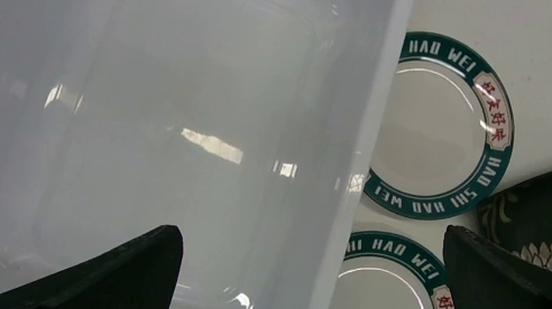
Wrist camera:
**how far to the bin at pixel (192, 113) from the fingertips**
0.315 meters

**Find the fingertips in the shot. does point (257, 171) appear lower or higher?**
higher

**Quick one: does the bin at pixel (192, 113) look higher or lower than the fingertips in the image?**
higher

